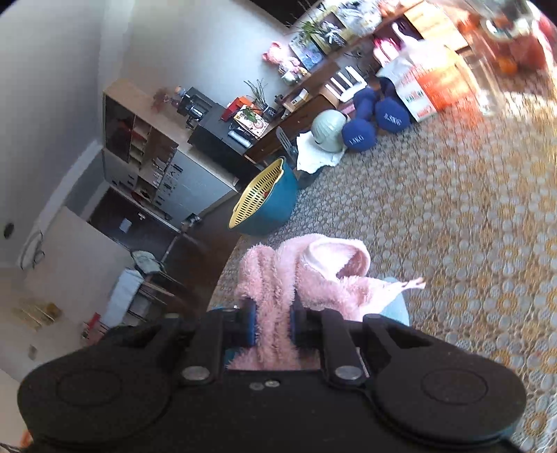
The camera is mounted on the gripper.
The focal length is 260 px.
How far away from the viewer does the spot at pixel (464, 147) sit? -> I'd estimate 24 centimetres.
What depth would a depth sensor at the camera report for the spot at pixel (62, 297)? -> It's 278 centimetres away.
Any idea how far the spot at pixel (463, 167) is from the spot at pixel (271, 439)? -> ~32 centimetres
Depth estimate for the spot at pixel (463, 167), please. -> The camera is 24 centimetres from the spot at pixel (463, 167).
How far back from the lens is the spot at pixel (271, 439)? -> The camera is 4 centimetres from the spot at pixel (271, 439).
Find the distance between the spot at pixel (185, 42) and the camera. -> Roughly 178 centimetres from the viewpoint.
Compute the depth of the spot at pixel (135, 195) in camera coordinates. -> 460 centimetres, roughly.
